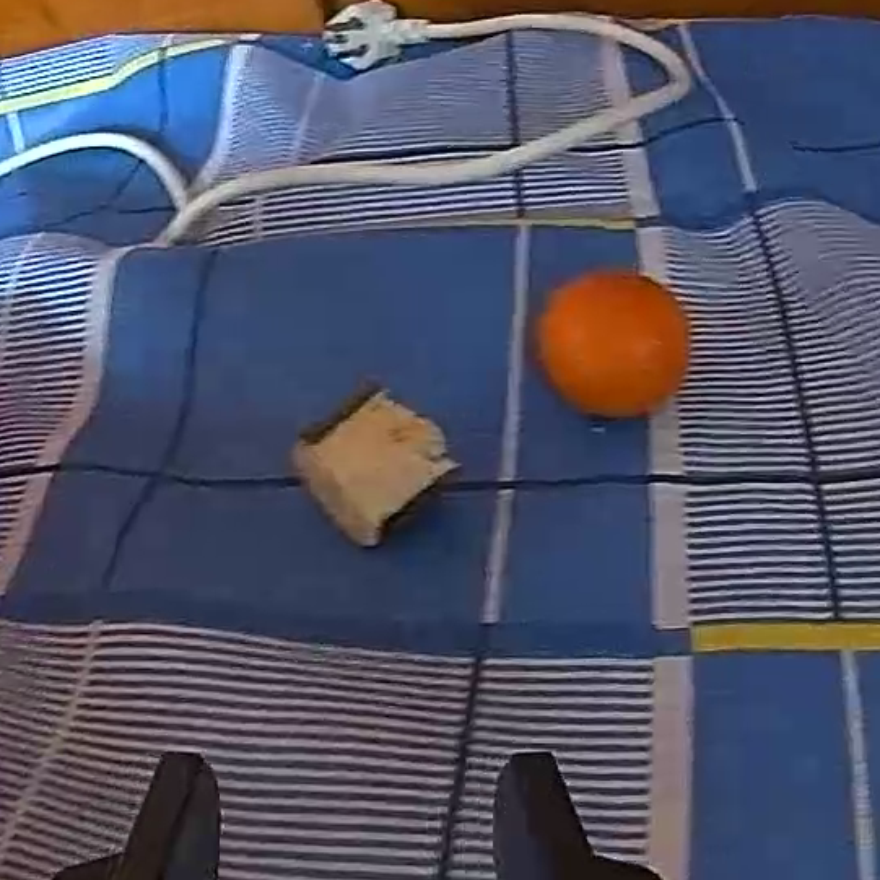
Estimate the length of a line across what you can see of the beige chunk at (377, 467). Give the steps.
Actual span ≈ 3.0 cm
Opposite edges: (330, 415), (415, 509)
Apparent span = √((415 - 330)² + (509 - 415)²) = 127 px
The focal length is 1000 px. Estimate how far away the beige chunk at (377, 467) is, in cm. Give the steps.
Depth = focal length · actual span / apparent span = 1000 · 3.0 / 127 = 23.6 cm
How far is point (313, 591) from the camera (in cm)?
23.7
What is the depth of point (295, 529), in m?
0.251
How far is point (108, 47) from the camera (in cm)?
45.2
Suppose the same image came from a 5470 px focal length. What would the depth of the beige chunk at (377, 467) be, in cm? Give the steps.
Depth = focal length · actual span / apparent span = 5470 · 3.0 / 127 = 129.2 cm
